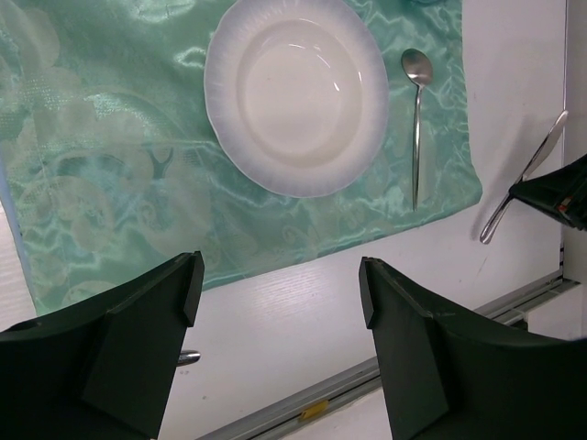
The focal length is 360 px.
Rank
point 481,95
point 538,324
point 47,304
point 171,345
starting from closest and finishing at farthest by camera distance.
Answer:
point 171,345 → point 47,304 → point 481,95 → point 538,324

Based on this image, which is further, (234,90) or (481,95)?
(481,95)

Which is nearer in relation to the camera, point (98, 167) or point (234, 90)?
point (98, 167)

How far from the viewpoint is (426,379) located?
0.081 metres

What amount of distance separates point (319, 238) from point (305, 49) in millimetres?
209

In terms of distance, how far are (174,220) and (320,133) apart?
18.5 centimetres

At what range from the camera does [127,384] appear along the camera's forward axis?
3.61 inches

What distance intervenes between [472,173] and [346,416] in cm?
38.9

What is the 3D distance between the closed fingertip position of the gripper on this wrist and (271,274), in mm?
267

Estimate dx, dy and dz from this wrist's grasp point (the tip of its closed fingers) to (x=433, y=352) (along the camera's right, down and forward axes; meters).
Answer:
(0.036, 0.011, -0.072)

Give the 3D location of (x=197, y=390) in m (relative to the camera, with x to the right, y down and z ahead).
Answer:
(-0.104, 0.183, 0.390)

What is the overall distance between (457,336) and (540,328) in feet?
2.534

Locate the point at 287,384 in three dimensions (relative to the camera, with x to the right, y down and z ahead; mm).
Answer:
(-7, 199, 443)

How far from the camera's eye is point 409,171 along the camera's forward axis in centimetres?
48.1

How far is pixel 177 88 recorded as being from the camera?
332 millimetres

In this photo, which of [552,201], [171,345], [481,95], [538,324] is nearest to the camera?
[171,345]

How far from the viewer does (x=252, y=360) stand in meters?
0.416

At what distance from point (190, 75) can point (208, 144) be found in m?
0.065

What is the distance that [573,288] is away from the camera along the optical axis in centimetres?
71.7

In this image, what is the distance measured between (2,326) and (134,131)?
20.0cm

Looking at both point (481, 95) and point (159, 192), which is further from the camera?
point (481, 95)

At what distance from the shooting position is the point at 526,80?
1.892 ft

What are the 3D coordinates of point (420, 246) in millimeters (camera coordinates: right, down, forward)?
(182, 33, 516)

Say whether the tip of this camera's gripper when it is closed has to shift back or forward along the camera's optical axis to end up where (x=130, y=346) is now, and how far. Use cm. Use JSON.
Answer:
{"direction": "back", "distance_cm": 5.6}

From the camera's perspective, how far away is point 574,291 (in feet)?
2.361

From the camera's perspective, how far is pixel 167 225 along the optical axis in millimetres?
347

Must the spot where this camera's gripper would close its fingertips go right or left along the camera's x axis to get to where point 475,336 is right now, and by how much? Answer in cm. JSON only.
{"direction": "right", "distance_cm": 4.1}
